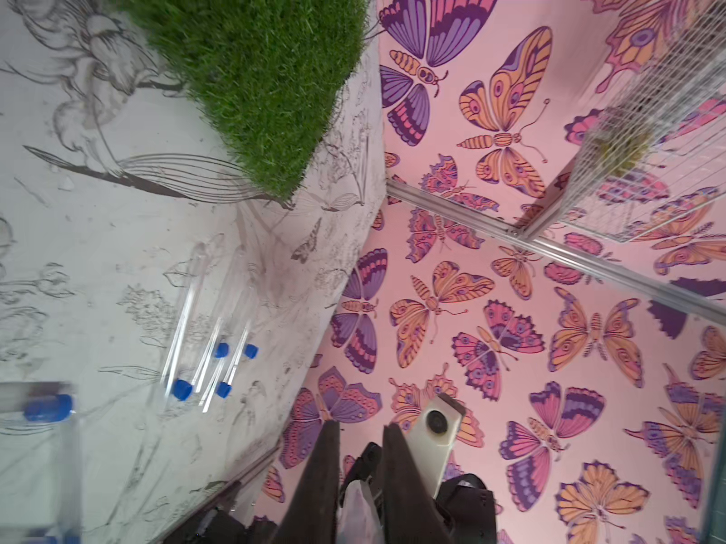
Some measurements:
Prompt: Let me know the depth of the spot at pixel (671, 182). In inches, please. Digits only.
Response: 19.7

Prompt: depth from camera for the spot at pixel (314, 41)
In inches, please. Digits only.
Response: 10.0

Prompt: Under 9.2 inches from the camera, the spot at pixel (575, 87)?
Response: No.

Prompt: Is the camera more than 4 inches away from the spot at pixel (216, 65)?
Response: Yes.

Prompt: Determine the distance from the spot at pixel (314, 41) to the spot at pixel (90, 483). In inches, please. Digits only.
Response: 15.5

